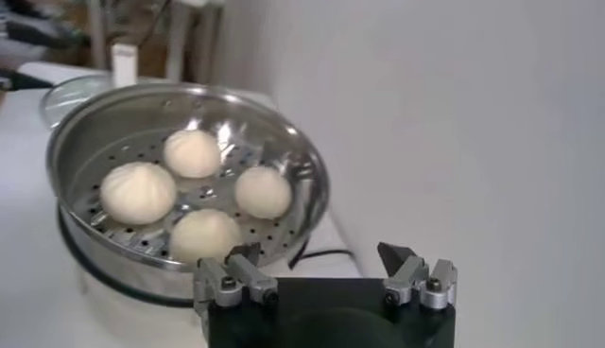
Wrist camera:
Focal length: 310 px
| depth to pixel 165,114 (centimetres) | 45.5 |
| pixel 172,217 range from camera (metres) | 0.364 |
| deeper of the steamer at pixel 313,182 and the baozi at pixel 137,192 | steamer |
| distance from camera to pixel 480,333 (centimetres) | 40.5 |
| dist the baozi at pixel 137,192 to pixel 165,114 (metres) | 0.168 |
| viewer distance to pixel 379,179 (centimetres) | 57.0 |
